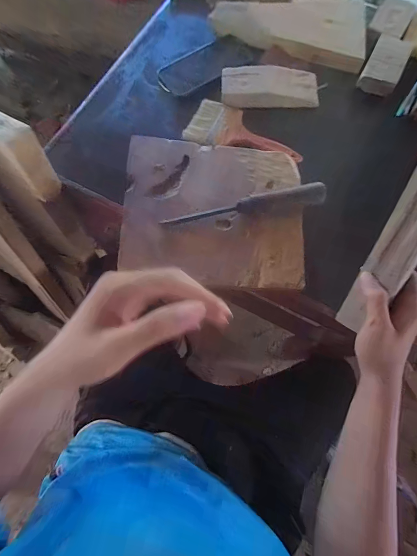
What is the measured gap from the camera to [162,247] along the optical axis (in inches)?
15.06

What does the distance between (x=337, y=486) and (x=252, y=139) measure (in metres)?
0.50

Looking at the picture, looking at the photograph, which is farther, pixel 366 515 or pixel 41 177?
pixel 41 177

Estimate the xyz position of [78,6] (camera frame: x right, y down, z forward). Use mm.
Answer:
(-390, -812, 828)

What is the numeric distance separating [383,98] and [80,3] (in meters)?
0.92

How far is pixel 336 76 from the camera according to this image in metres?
0.49

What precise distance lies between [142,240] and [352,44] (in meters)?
0.50

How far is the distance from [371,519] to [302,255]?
312 mm

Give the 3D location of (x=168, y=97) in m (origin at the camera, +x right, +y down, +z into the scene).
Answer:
(-0.070, -0.316, 0.484)

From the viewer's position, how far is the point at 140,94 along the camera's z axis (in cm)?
48.3

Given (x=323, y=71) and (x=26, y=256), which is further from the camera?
(x=26, y=256)

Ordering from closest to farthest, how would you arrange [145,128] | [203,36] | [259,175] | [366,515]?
[366,515]
[259,175]
[145,128]
[203,36]

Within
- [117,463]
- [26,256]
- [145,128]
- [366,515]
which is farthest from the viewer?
[26,256]

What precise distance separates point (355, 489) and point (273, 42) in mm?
698

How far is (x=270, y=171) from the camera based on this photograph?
41.8 cm

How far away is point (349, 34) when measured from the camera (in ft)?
1.59

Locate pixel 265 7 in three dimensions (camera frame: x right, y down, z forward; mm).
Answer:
(100, -468, 479)

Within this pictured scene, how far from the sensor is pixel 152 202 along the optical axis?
397mm

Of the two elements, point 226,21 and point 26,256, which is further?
point 26,256

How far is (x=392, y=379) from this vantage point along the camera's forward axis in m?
0.32

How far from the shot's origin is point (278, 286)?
1.221 feet

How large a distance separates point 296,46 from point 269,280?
44.3 cm

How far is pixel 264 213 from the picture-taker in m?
0.39
